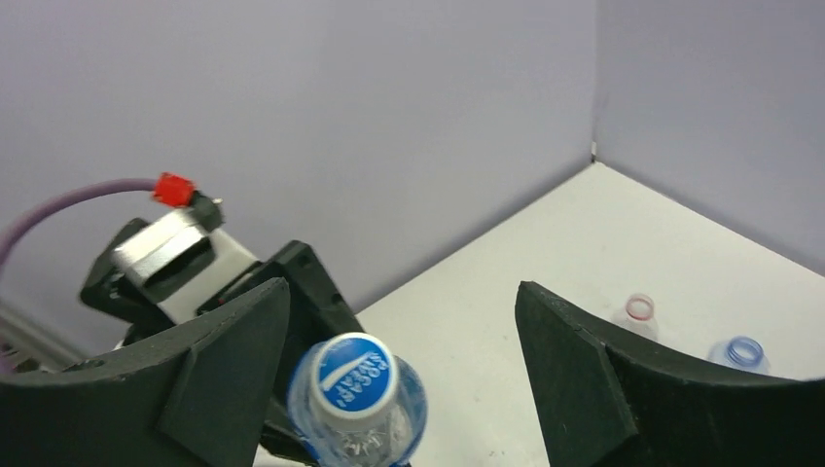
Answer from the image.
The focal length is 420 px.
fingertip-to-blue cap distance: 2.4 inches
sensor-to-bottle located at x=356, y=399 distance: 7.1 inches
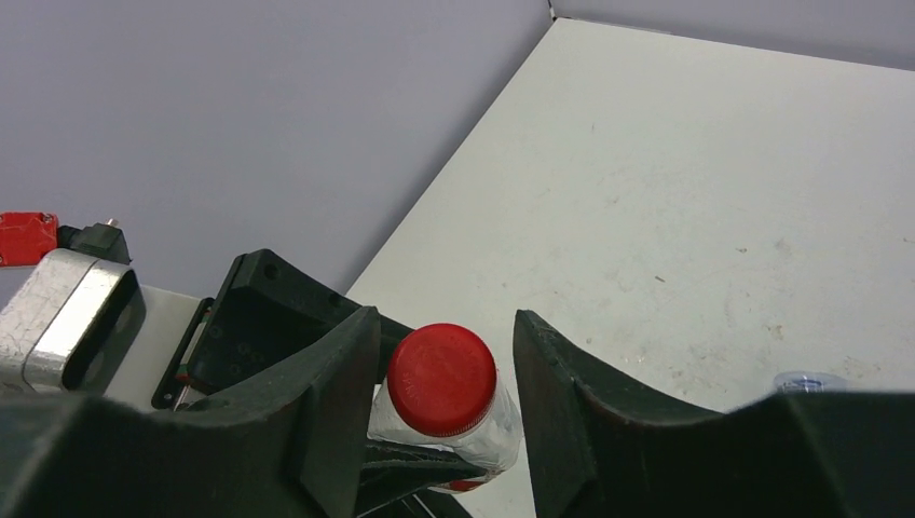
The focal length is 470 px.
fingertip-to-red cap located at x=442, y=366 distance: 0.8 inches
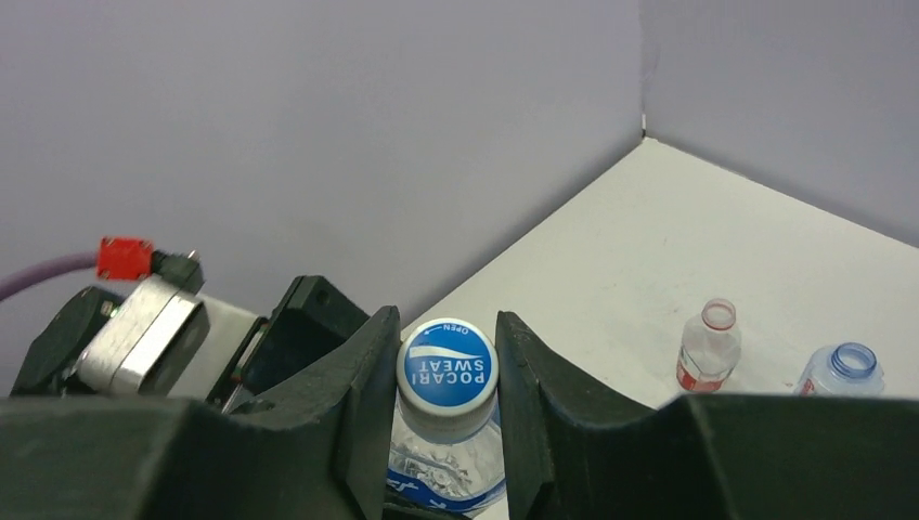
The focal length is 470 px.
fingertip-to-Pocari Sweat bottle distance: 0.9 inches
